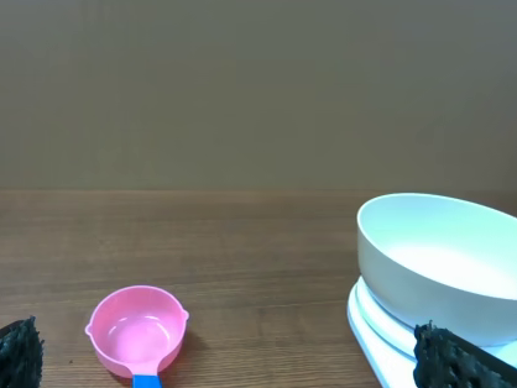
Query: Compared with the left side of the image, does the right side show less or more of the scale near (x=382, y=334)?
Result: more
Query: If the arm jogs its gripper a bit to the right in the camera image, does that move it toward or away from the scoop near (x=135, y=328)?
Result: away from
Query: Turning the photo upside down by flipping it top to bottom, on which side would the white bowl near (x=465, y=269) appear, right or left?
Result: right
